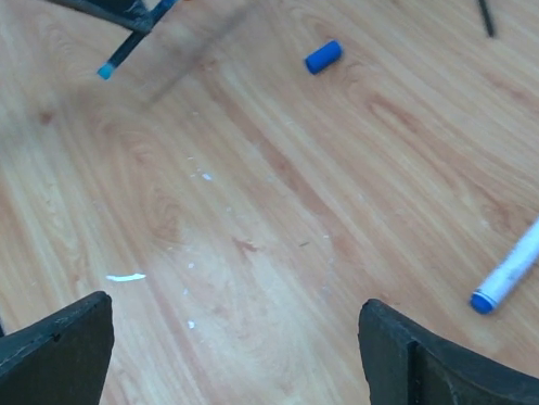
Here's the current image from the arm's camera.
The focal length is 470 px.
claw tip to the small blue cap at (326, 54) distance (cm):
32
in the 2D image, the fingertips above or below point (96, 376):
above
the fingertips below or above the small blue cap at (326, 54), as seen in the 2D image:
below
